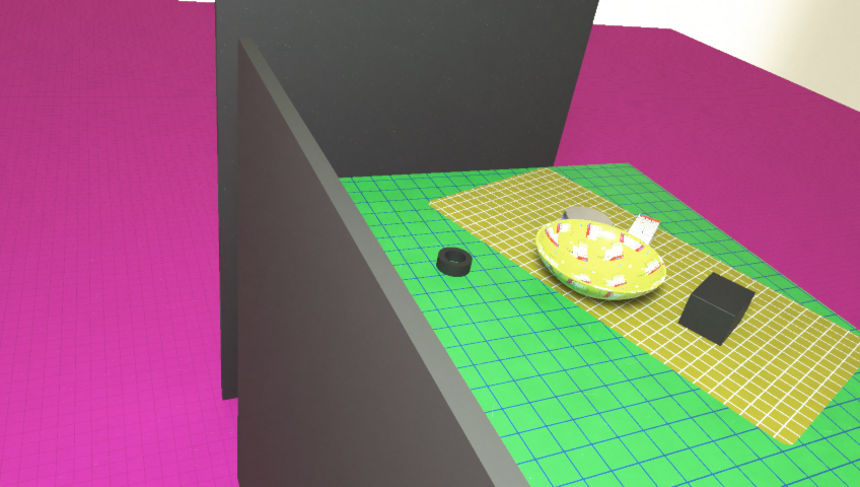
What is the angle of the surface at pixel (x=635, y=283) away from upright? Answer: 53°.
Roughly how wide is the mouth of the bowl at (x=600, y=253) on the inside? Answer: 18.6 centimetres.
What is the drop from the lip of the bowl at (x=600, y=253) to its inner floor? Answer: 5.3 centimetres.
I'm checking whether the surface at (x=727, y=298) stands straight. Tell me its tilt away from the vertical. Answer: 90°.
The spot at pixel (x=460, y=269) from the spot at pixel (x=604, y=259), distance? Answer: 24.5 centimetres.
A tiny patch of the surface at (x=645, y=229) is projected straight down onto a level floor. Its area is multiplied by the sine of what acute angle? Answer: 90°.
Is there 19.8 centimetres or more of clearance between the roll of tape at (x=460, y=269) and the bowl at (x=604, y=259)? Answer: No.
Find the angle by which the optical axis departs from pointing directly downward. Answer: 58°.
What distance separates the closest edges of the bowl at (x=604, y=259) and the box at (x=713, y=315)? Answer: 4.0 centimetres.
